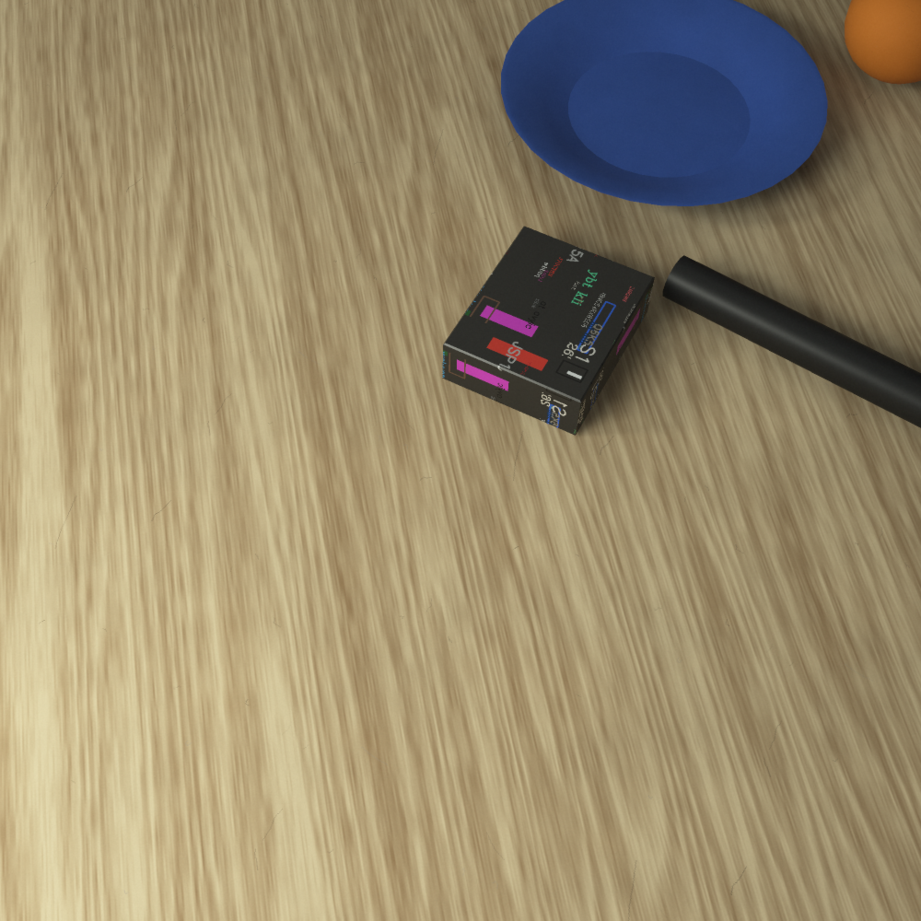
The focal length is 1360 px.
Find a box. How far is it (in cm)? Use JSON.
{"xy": [547, 329], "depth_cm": 69.1}
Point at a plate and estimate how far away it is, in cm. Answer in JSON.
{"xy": [664, 98], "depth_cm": 82.7}
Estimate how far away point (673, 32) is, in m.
0.85
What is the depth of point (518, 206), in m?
0.78
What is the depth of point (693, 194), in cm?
76.4
